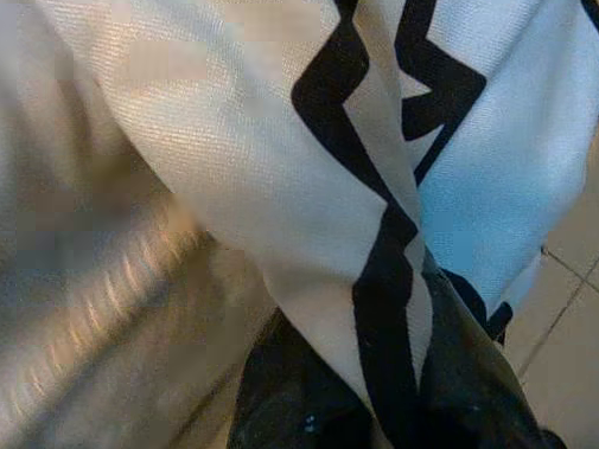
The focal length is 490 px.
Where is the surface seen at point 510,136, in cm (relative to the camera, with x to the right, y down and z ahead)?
(4.2, -1.7, 9.3)

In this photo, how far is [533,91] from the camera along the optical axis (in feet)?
0.30

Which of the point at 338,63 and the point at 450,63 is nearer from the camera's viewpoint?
the point at 338,63

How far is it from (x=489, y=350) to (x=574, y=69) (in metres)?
0.07

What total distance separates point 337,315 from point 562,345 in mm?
609

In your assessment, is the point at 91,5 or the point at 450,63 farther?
the point at 450,63

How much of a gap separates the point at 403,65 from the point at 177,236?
0.162ft

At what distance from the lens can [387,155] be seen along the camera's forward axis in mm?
66

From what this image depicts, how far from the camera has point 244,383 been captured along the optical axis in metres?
0.07

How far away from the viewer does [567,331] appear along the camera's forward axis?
1.870 feet

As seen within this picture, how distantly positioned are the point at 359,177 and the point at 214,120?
19 millimetres

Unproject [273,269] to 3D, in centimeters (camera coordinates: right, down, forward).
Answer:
(-0.3, 0.6, 6.1)

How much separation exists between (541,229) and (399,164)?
0.180ft

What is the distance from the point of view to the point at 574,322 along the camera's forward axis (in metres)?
0.57

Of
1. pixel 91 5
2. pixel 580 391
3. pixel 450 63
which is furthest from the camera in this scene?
pixel 580 391

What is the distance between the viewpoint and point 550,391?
55.6 cm

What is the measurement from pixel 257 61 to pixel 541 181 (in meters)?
0.07

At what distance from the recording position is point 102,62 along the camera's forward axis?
5.9 cm

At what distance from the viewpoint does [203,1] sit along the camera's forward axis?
0.191 ft

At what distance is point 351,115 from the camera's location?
0.200 ft

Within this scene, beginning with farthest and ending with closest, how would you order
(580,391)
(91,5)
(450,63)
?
(580,391) → (450,63) → (91,5)

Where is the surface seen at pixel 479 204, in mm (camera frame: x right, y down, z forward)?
(37, -4, 97)

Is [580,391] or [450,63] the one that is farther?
[580,391]
